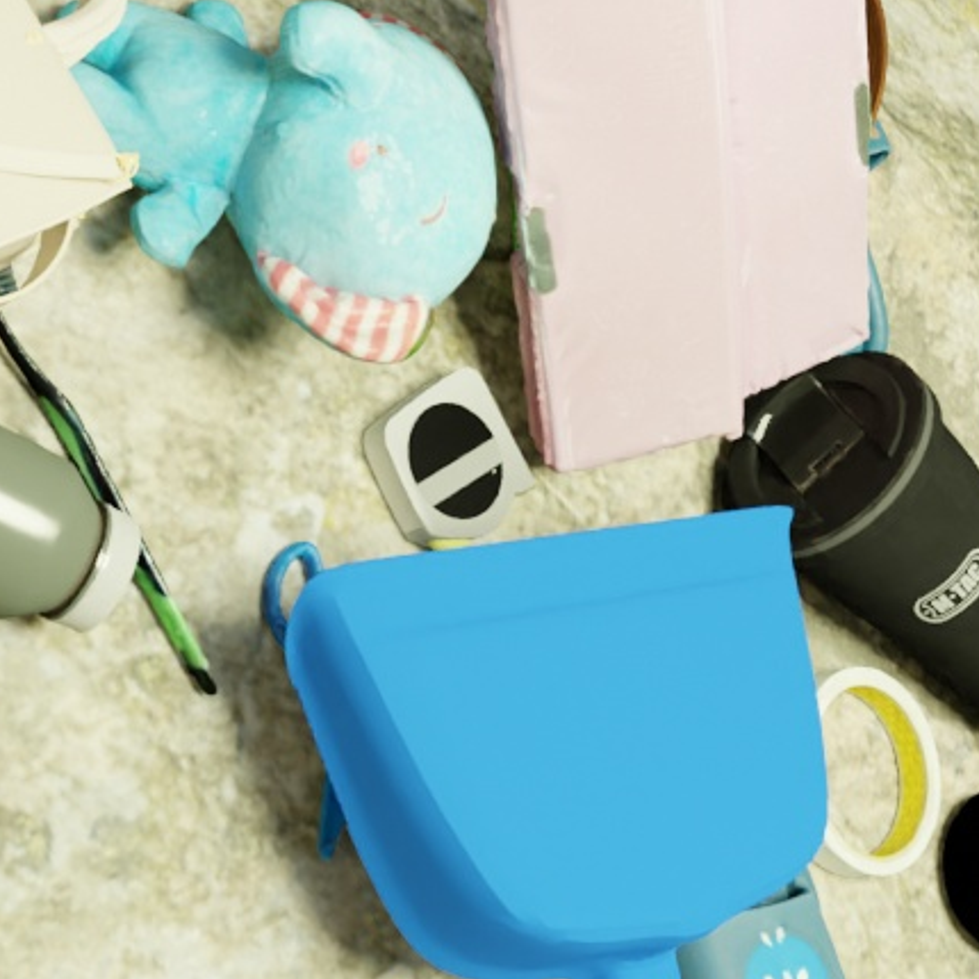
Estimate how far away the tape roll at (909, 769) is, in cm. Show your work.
Edge pixels: (879, 669), (880, 878)
True size ≈ 9.5 cm
Size in pixels = √((880 − 879)² + (878 − 669)²) = 209 px
Focal length ≈ 2090 px
Distance from the camera = focal length × true size ÷ size in pixels = 2090 × 9.5 ÷ 209 = 95.0 cm
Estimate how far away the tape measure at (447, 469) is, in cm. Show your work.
Edge pixels: (410, 394), (486, 537)
True size ≈ 6.5 cm
Size in pixels = √((486 − 410)² + (537 − 394)²) = 162 px
Distance from the camera = focal length × true size ÷ size in pixels = 2090 × 6.5 ÷ 162 = 83.9 cm
